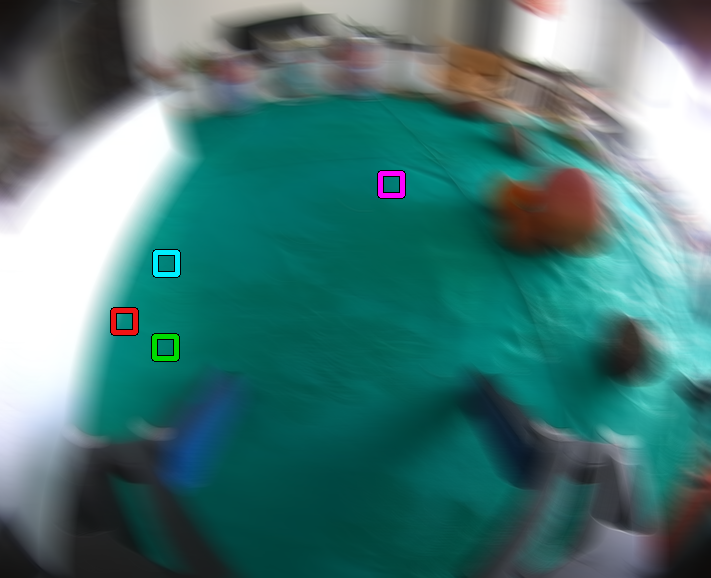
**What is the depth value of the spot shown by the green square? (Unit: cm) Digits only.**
11.7

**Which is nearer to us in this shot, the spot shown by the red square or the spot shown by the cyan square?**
spot shown by the red square

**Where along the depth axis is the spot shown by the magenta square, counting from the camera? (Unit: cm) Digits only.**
20.1

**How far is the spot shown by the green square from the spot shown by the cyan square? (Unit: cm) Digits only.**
6.5

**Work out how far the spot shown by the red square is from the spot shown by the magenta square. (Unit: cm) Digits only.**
21.2

